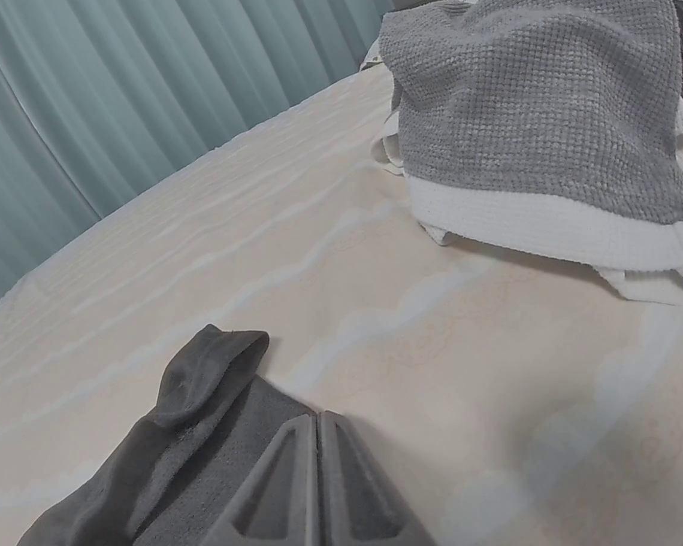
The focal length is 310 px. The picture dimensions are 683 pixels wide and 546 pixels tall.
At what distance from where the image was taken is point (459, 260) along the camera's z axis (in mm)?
141

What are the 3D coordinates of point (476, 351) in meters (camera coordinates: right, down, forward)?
(0.048, 0.028, 0.105)

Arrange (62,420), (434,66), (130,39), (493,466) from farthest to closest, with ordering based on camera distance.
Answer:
(130,39)
(62,420)
(434,66)
(493,466)

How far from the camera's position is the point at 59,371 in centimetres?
20.1

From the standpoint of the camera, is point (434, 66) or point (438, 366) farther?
point (434, 66)

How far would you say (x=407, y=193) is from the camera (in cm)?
20.1

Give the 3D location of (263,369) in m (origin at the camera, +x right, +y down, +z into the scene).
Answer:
(-0.034, 0.043, 0.131)

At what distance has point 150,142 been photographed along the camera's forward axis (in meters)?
1.084

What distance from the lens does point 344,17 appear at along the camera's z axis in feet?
3.607

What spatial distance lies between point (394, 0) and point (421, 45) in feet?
4.800

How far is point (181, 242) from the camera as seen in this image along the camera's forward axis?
30.3 centimetres

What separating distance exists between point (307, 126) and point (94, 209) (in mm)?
1229

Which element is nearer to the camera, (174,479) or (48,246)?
(174,479)

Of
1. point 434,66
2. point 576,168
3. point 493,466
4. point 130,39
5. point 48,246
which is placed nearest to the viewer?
point 493,466

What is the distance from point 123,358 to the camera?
0.181 metres

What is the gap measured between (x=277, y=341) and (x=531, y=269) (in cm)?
11.7

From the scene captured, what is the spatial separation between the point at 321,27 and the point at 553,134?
4.584ft

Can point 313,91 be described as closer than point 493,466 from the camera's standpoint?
No

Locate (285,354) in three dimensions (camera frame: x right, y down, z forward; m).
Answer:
(-0.025, 0.037, 0.135)

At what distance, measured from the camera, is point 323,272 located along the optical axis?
17.2 centimetres

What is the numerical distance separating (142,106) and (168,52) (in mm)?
239

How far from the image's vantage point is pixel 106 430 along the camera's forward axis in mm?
134

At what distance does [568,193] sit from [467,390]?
0.080 meters
